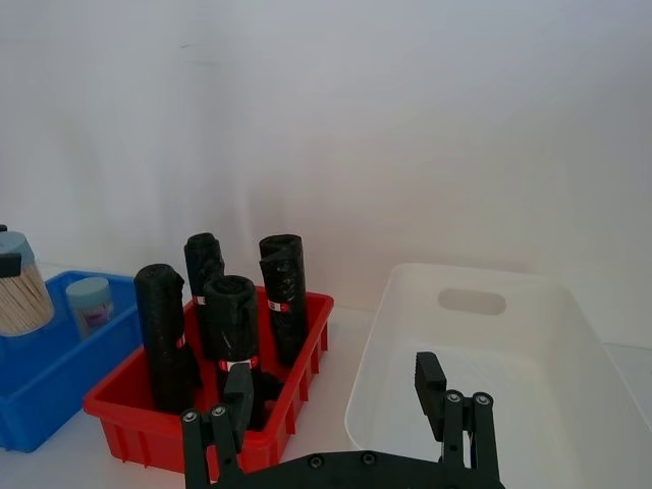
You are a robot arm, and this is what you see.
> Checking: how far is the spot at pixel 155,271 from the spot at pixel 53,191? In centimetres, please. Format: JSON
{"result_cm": 47.7}
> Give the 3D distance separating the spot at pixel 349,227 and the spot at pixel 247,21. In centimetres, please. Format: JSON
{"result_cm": 30.1}
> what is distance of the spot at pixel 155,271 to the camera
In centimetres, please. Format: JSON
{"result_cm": 36.8}
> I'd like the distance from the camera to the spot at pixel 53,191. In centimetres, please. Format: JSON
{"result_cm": 70.0}
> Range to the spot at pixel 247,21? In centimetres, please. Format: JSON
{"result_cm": 50.8}
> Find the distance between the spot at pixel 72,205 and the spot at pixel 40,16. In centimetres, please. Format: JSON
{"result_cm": 29.1}
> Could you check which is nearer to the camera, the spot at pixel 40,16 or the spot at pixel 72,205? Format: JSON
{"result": "spot at pixel 40,16"}
